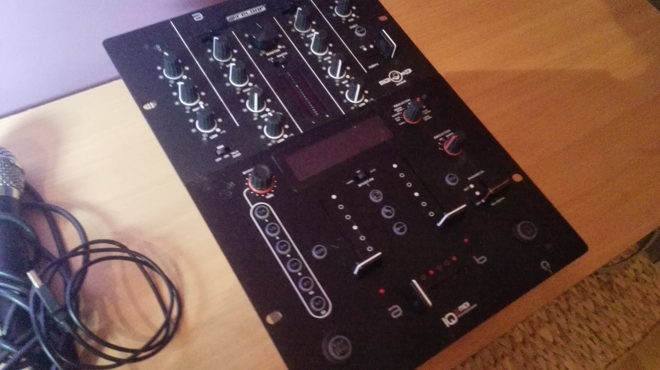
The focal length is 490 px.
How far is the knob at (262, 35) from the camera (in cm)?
44.7
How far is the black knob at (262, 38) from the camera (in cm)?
44.7
